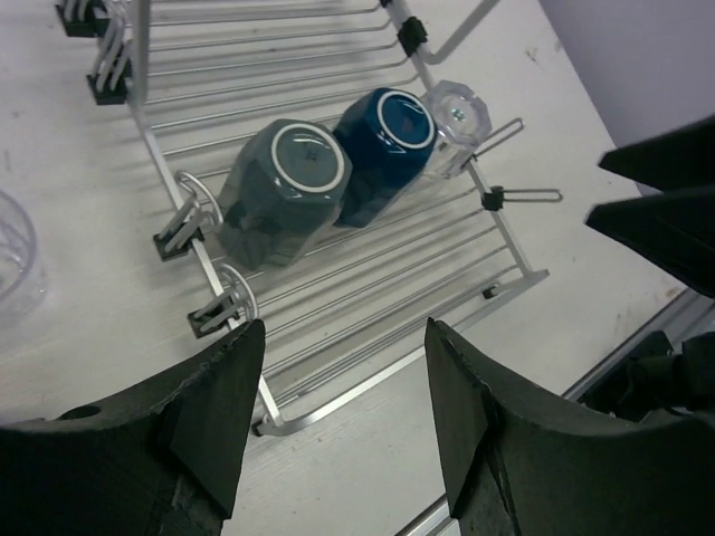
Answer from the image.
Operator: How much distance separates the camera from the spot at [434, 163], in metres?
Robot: around 0.390 metres
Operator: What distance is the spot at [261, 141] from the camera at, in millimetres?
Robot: around 262 millimetres
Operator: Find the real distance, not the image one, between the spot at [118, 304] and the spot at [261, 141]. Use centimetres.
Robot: around 18.6 centimetres
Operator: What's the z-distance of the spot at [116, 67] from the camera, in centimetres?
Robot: around 29.6 centimetres
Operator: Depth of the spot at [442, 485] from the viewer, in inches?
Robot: around 16.5 inches
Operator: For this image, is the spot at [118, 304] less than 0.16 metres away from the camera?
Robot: no
